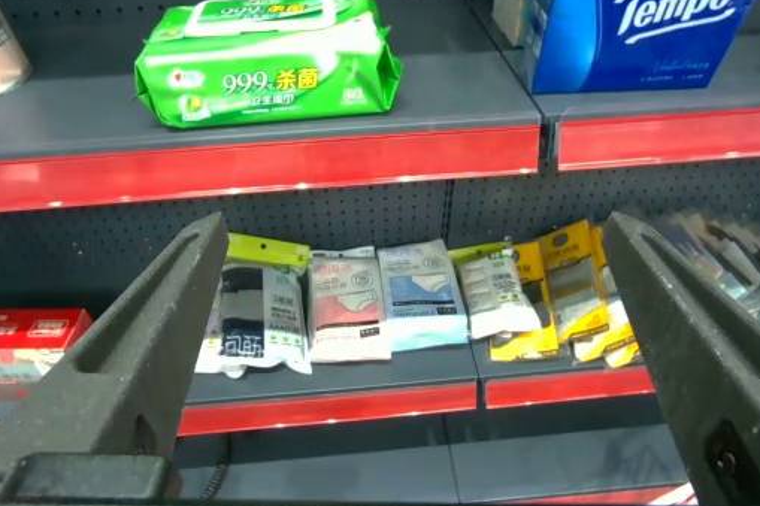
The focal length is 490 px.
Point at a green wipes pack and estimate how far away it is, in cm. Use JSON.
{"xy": [278, 58], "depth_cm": 36.6}
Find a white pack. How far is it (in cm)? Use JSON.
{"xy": [351, 339], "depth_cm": 71.4}
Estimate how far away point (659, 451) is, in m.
1.058
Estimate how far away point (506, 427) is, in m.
1.093
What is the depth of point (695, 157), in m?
0.417
